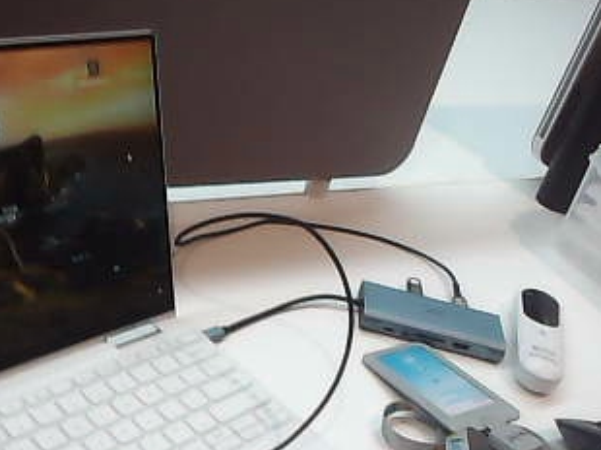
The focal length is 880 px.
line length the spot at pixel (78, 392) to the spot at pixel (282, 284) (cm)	23.3
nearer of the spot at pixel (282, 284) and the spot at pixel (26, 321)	spot at pixel (26, 321)
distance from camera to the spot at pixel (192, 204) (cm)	80.3
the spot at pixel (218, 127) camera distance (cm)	76.0
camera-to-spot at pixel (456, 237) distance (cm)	89.1
